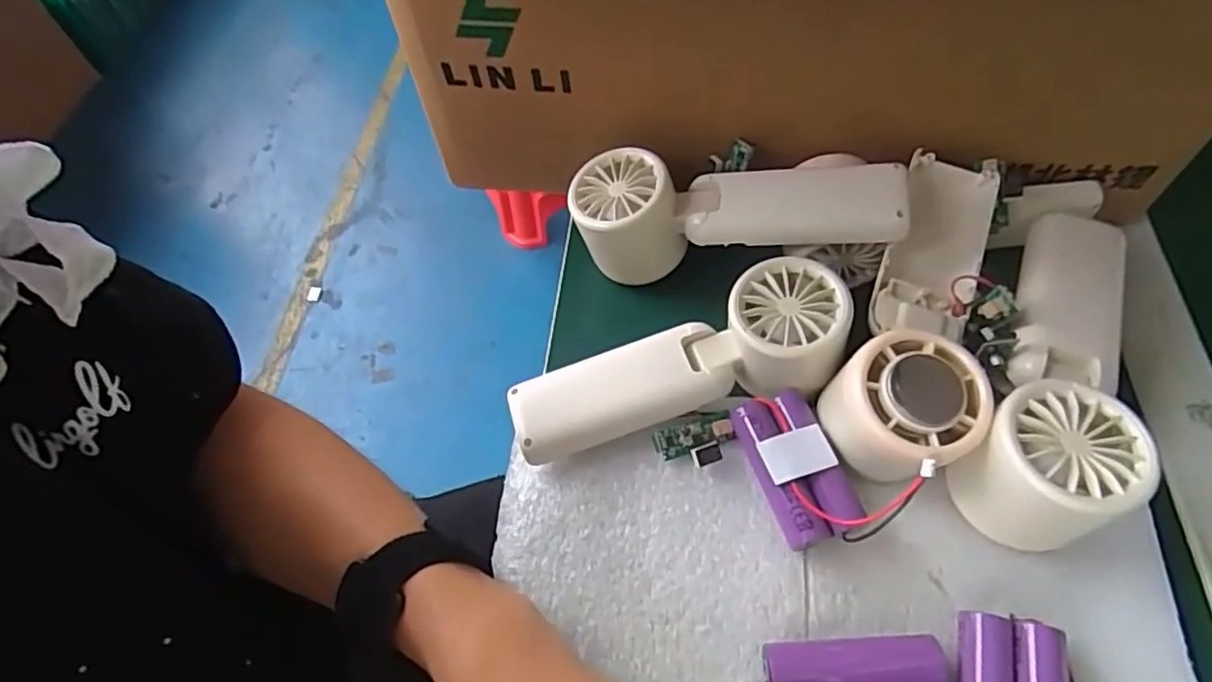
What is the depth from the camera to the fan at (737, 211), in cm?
33.0
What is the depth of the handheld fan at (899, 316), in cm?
29.6
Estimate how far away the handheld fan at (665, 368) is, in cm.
30.8
